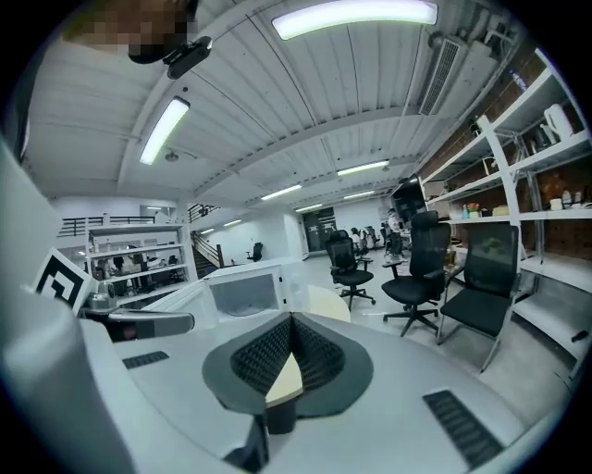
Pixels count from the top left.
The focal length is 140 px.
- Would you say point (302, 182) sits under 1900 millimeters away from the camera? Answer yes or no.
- No
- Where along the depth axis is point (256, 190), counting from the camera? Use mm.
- Its depth is about 4326 millimeters.
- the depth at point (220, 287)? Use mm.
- 718 millimeters from the camera.
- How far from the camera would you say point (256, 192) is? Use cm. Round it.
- Estimated at 446 centimeters.
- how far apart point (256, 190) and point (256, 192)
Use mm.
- Best guess: 136 millimeters.
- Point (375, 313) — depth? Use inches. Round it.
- Approximately 62 inches.
